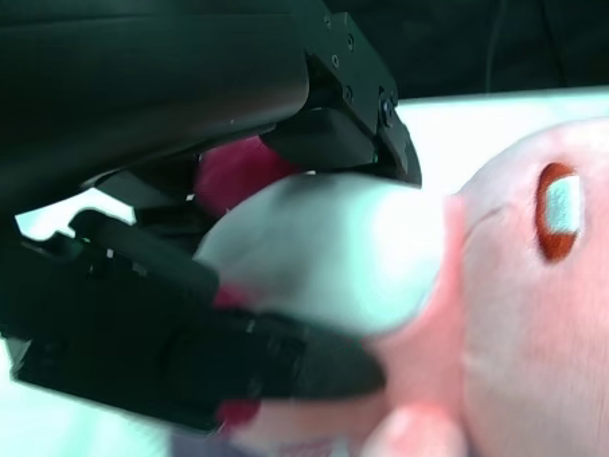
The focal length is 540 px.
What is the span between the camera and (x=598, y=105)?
20.17 inches

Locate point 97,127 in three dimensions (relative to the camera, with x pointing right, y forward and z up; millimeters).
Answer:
(-24, 63, 12)

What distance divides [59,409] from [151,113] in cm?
21.0

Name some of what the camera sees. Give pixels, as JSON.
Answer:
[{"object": "doll", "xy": [593, 331]}]

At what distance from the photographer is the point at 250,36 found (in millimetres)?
79

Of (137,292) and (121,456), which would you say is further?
(121,456)

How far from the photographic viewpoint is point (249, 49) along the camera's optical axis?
79 mm

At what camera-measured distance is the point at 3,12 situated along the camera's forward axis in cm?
5.6

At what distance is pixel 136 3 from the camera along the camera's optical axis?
66mm

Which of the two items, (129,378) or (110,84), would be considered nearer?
(110,84)

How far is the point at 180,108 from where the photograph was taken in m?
0.071

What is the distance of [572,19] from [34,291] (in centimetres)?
84.3

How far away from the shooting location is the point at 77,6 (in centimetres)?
6.1

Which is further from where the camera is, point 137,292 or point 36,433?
point 36,433

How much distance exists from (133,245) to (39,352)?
0.022 metres

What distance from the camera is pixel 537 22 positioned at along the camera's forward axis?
2.443 ft

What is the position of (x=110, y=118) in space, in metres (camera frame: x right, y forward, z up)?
(-0.023, 0.064, 0.013)

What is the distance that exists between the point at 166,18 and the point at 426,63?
75.0 centimetres
